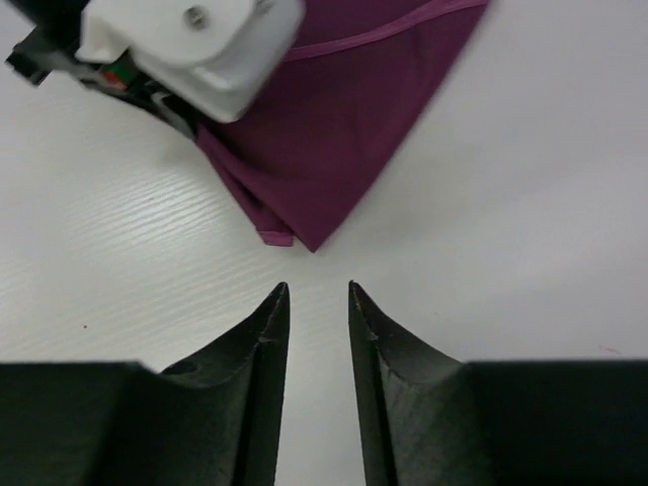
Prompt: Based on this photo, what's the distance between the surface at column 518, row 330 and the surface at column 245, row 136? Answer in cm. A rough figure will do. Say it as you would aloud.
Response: Twenty-three centimetres.

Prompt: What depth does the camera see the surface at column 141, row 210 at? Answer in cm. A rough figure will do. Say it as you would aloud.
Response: Twenty-seven centimetres.

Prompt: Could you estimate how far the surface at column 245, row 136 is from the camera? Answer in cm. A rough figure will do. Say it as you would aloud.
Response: Twenty-seven centimetres.

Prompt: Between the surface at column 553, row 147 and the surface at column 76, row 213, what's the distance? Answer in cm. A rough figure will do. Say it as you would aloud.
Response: Thirty-three centimetres.

